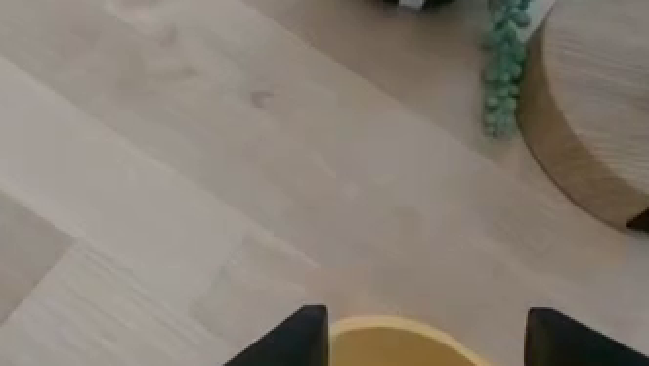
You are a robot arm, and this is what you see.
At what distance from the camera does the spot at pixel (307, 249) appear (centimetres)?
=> 26.4cm
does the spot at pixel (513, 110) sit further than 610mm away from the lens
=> no
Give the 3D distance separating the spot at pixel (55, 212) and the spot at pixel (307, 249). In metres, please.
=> 0.099m
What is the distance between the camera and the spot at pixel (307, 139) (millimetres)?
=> 289mm
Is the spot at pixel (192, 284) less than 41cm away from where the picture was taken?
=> yes
